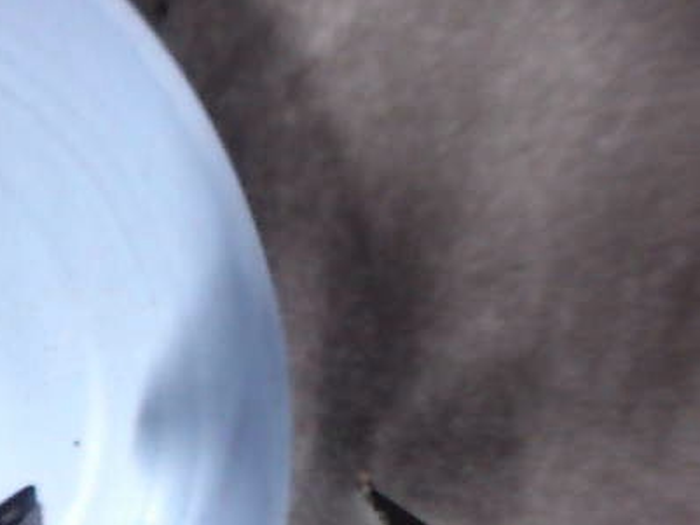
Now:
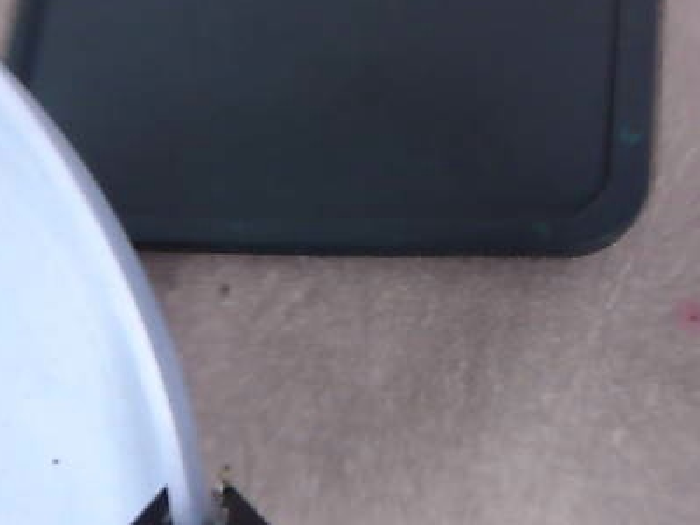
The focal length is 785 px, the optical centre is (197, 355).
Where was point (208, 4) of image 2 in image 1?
out of view
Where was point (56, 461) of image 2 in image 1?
moved
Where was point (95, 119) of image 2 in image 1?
out of view
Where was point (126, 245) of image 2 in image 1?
moved
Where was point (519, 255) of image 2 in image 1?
out of view
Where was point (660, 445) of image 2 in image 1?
out of view
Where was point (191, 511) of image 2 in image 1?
moved
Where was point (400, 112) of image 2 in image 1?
out of view
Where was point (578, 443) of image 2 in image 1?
out of view
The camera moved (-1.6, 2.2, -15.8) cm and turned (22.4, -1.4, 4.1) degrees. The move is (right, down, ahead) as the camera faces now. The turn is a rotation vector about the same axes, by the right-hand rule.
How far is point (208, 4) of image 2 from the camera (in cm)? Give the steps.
Same point in image 1: out of view, so can't triangulate
Depth ≈ 34.4 cm
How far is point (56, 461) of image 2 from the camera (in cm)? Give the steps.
Same point in image 1: it moved, so can't triangulate
Depth ≈ 16.0 cm
